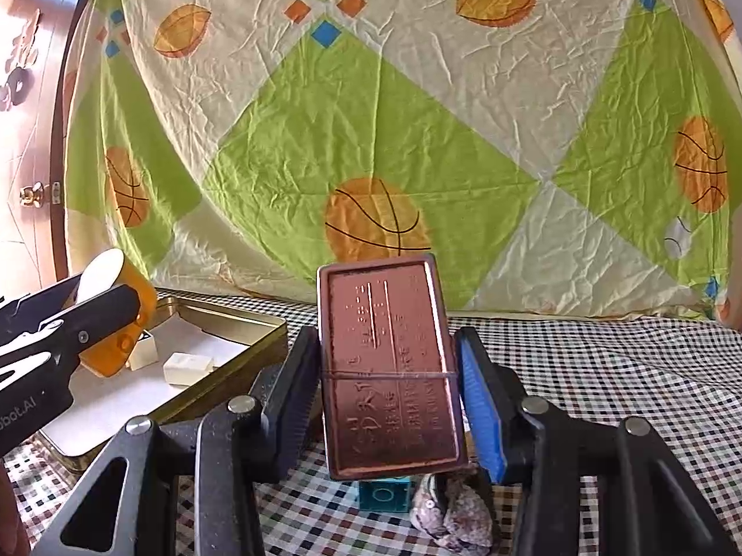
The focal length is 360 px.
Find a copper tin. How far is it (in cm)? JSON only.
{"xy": [392, 416], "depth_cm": 9.7}
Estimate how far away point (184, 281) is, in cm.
58.5
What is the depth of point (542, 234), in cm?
47.0
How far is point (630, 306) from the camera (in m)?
0.455
